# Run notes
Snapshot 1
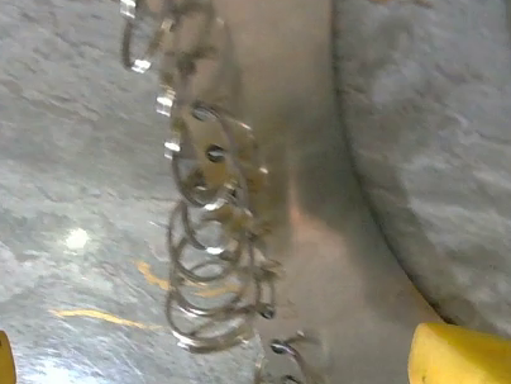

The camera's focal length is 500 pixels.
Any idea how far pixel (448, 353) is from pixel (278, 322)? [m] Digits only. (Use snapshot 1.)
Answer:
0.047
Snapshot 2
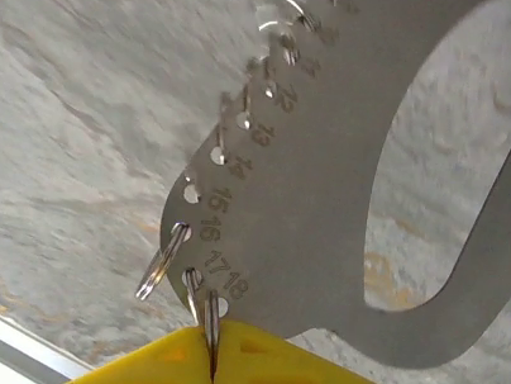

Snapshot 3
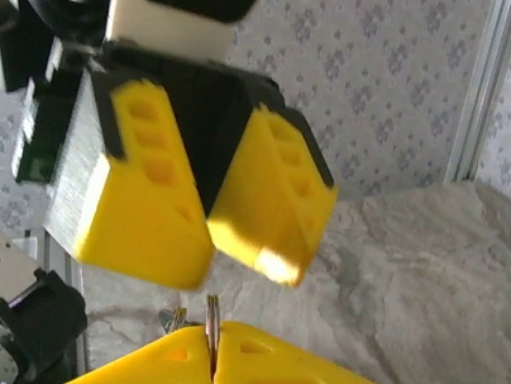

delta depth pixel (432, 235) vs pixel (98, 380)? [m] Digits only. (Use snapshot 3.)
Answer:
0.725
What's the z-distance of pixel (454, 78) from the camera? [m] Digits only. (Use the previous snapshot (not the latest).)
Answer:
0.157
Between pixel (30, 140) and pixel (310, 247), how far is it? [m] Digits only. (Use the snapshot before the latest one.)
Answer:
0.115
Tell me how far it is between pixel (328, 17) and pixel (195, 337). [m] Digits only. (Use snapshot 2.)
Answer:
0.107
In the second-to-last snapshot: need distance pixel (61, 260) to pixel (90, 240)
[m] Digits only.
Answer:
0.016
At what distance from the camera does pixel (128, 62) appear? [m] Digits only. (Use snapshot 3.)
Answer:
0.163
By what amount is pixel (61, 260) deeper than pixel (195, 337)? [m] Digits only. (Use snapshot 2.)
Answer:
0.106
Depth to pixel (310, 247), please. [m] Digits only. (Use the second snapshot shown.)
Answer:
0.156
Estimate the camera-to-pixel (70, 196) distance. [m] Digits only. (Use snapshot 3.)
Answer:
0.140
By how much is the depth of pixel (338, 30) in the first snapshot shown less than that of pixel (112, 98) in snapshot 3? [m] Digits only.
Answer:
0.042
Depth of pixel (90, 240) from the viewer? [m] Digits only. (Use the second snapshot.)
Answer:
0.188
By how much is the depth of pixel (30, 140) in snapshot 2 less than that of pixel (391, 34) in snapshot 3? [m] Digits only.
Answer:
0.613
